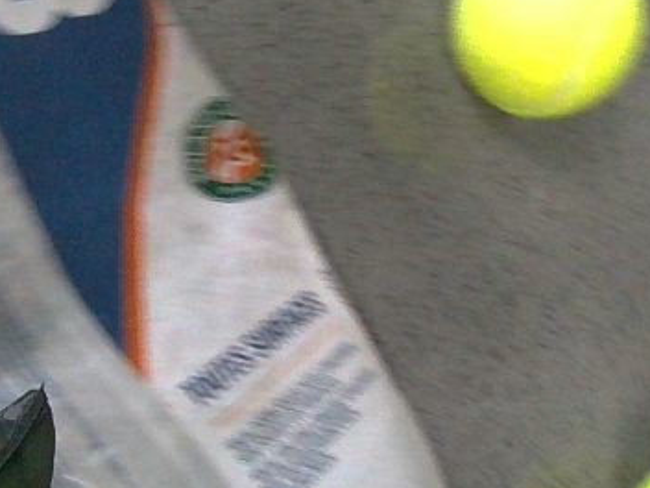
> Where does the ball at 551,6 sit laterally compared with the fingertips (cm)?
8.4 cm to the right
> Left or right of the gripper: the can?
left
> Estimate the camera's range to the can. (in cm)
~16.8 cm
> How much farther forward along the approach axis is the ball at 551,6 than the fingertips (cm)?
~19.2 cm
